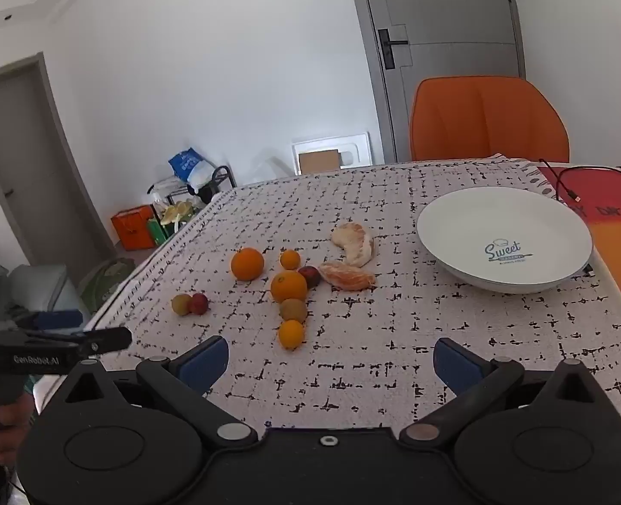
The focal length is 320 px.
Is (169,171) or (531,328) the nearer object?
(531,328)

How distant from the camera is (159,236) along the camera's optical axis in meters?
2.265

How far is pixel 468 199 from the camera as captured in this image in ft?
1.224

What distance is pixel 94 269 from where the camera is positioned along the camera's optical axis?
240.1 centimetres

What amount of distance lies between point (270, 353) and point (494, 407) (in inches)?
9.67

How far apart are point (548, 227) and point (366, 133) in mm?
1587

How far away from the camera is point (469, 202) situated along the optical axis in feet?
1.221

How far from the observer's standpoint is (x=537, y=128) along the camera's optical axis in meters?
0.674

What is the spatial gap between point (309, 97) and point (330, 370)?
1.766m

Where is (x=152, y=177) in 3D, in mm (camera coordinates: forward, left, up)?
(2258, 1247, 591)

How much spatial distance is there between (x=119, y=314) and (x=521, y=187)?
65.0 centimetres

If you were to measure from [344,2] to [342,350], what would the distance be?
1800 millimetres

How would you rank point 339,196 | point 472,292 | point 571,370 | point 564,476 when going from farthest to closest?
point 339,196, point 472,292, point 571,370, point 564,476

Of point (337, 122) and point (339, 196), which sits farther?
point (337, 122)

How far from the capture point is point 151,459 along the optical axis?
4.3 centimetres

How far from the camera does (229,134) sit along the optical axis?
1946 mm

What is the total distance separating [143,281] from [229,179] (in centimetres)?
172.6

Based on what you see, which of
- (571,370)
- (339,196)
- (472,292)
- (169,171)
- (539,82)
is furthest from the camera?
(169,171)

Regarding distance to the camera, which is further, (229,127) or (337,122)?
(229,127)

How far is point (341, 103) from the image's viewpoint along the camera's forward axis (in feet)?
5.542

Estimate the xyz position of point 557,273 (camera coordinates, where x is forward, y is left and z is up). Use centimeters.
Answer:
(24.6, -24.1, -1.9)

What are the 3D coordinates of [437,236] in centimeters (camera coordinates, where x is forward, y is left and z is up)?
(34.3, -14.3, 1.9)

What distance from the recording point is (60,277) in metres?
1.259
